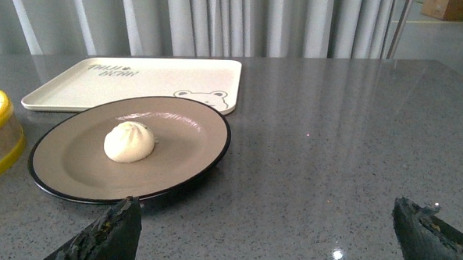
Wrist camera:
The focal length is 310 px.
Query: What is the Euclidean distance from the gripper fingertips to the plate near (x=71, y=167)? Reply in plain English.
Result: It's 12.0 in.
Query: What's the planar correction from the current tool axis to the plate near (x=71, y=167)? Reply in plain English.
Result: You'd move 7.4 in left and 5.1 in down.
